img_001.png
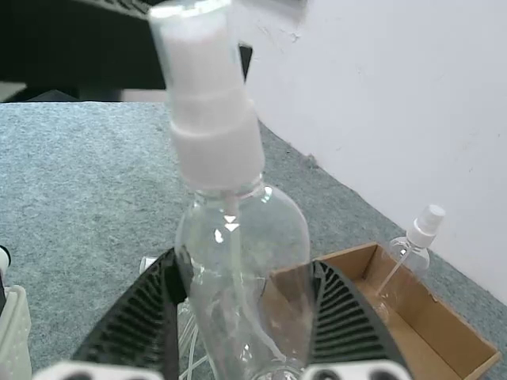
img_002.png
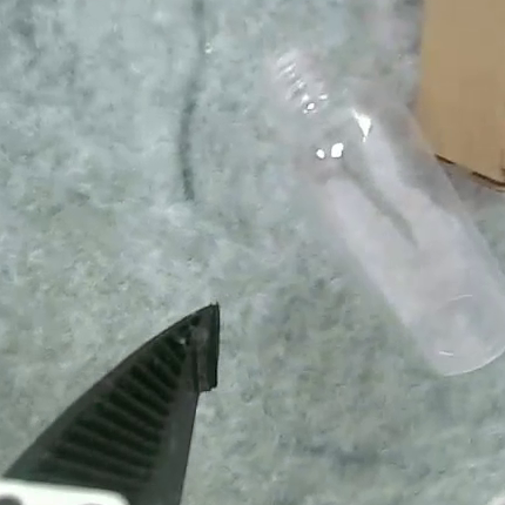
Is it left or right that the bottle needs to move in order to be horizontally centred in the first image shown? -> Left
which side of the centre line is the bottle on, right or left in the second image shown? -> Right
